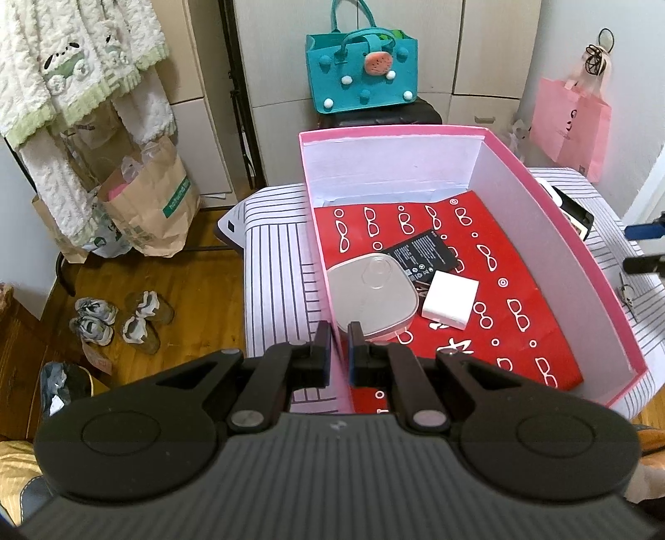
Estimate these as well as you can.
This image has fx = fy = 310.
Question: I'd like to know how much farther the spot at (117, 283) is than the spot at (340, 169) from where the camera is. In centimetres, please. Round it.
Answer: 80

Question: Which of these two is further from the camera: the spot at (263, 175), the spot at (555, 158)?
Answer: spot at (263, 175)

Question: Of the two, the spot at (326, 422) and the spot at (273, 168), which is closest to the camera?
Answer: spot at (326, 422)

